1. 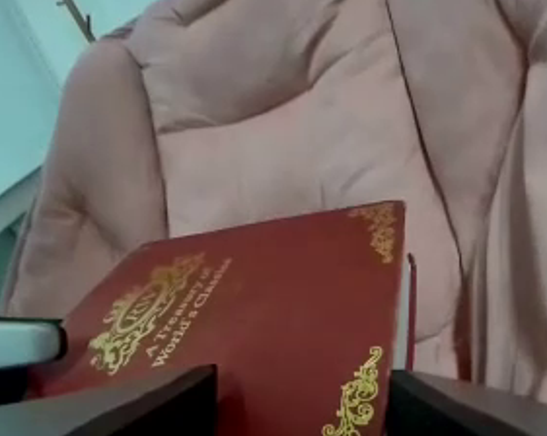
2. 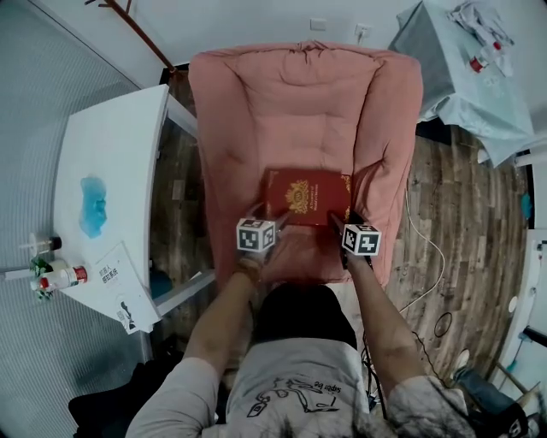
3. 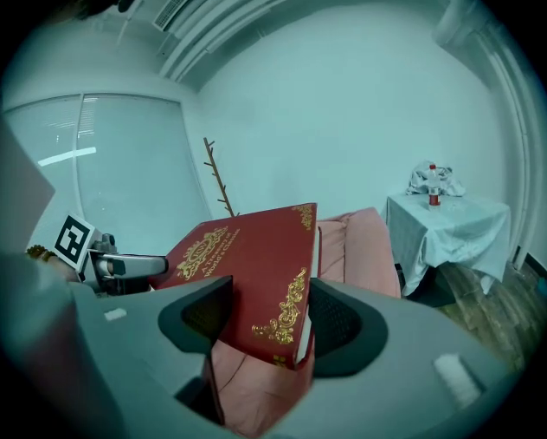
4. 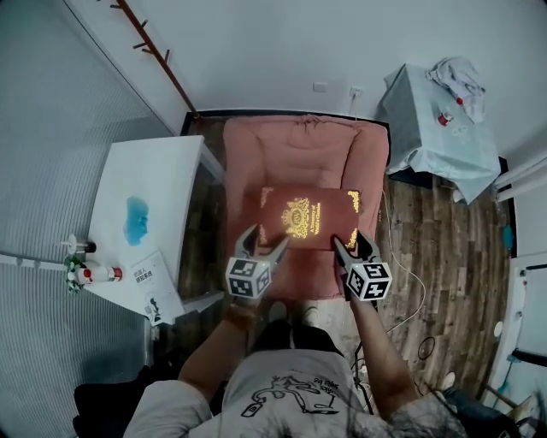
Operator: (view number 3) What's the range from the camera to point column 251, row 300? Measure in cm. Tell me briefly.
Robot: Looks like 8.8 cm.
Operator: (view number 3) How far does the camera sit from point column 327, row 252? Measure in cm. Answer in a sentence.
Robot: I'd estimate 44.3 cm.
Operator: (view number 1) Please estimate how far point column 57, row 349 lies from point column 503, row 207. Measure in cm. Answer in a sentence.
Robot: My estimate is 27.5 cm.
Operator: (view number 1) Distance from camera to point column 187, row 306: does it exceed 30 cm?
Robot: no
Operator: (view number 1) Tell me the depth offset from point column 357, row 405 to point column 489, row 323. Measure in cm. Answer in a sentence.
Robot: Point column 489, row 323 is 5.9 cm farther back.
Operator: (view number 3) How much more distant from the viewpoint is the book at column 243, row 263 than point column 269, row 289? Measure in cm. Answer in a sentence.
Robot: It's 2.3 cm deeper.
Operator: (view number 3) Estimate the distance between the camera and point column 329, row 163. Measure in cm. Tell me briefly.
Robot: About 93.9 cm from the camera.
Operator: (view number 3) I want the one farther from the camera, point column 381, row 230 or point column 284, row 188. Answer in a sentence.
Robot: That's point column 284, row 188.
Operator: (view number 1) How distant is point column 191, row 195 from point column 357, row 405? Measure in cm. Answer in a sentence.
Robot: It's about 34.4 cm.
